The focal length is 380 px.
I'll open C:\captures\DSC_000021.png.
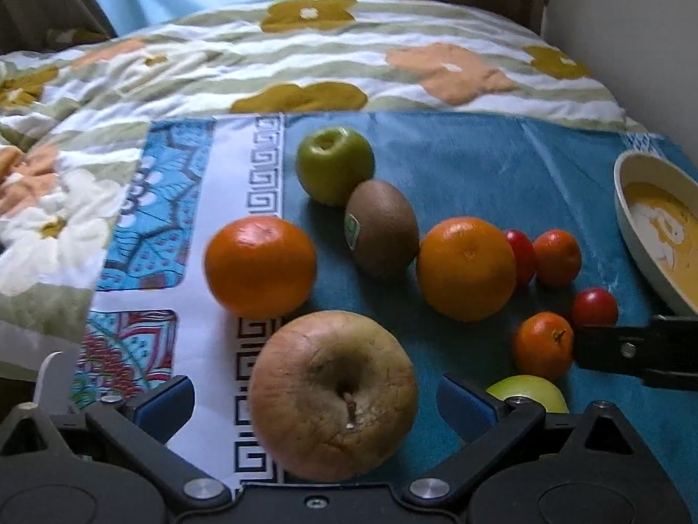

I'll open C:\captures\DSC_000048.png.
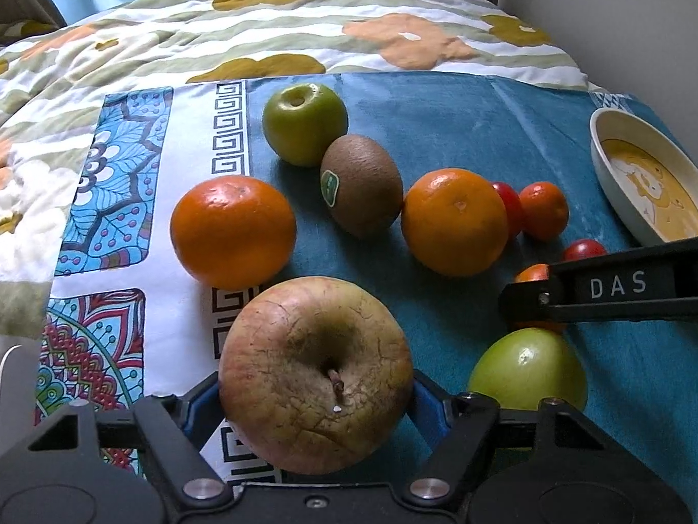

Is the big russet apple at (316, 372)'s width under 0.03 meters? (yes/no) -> no
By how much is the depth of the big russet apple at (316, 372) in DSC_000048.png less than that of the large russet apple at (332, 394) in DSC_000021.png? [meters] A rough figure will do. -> 0.02 meters
